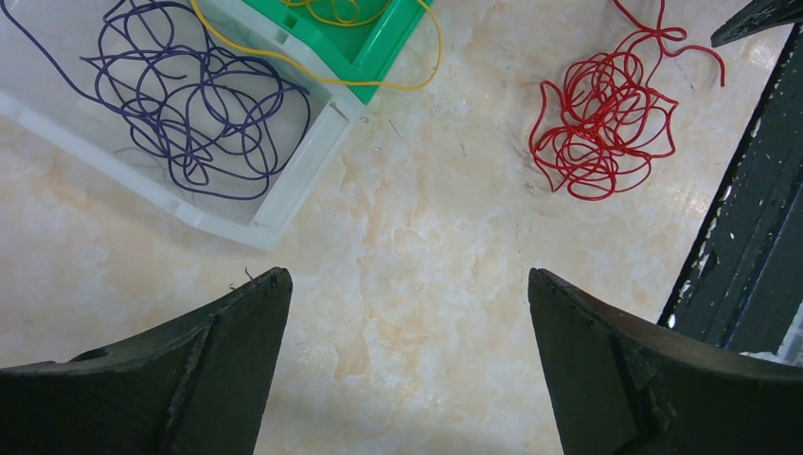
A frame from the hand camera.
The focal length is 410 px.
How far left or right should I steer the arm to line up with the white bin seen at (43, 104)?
Something like 20.7 cm to the left.

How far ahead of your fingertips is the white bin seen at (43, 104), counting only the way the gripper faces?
Still 11.9 cm.

